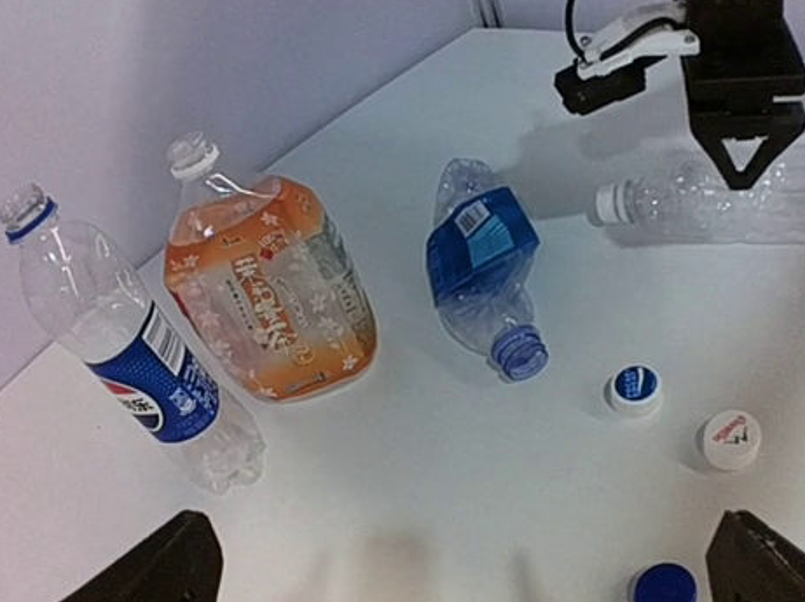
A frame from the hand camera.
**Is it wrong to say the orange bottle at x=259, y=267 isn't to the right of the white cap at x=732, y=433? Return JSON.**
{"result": "no"}

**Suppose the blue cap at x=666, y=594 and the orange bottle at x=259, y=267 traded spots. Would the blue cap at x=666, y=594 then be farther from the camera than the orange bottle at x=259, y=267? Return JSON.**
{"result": "yes"}

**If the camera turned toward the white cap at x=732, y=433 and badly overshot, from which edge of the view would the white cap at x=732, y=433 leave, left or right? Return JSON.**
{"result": "left"}

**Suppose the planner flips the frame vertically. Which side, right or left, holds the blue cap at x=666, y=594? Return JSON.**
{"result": "right"}

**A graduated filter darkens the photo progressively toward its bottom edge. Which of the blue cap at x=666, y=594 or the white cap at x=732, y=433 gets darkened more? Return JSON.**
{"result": "the blue cap"}

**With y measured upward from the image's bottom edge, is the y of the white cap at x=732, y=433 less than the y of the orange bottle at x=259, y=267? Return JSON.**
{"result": "yes"}

